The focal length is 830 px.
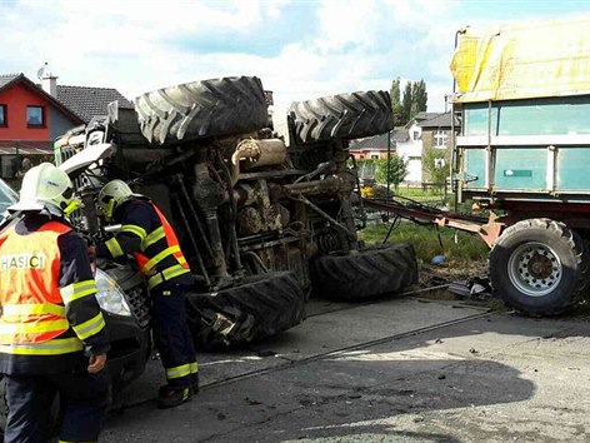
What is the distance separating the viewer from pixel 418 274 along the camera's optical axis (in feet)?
34.4

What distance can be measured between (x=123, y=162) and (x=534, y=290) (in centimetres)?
452

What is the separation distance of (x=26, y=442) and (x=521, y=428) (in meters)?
3.00

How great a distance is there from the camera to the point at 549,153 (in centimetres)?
871

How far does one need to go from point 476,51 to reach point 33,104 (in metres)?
34.9

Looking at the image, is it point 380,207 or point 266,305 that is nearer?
point 266,305

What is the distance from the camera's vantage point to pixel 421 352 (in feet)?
24.3

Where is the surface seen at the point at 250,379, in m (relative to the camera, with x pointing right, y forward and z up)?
(-0.35, 6.50, -1.23)

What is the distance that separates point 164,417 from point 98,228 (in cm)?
180

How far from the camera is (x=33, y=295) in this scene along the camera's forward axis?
3.98 m

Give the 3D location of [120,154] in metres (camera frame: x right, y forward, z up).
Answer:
(-1.64, 7.79, 0.63)

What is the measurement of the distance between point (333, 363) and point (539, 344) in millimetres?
2023

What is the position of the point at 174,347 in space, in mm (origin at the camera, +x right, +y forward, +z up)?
(-864, 5940, -900)

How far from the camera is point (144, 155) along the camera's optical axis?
784 centimetres

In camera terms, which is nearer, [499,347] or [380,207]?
[499,347]

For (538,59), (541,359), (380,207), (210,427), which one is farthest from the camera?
(380,207)

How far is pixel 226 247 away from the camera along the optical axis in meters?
8.10

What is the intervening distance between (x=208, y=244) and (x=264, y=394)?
6.61 ft

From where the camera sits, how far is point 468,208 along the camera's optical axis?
14.8 meters

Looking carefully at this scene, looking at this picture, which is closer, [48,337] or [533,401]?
[48,337]

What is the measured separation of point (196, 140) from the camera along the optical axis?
7.53m

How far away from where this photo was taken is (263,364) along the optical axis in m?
6.94

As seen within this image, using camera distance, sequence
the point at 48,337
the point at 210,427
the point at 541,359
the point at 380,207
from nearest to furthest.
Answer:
the point at 48,337 → the point at 210,427 → the point at 541,359 → the point at 380,207
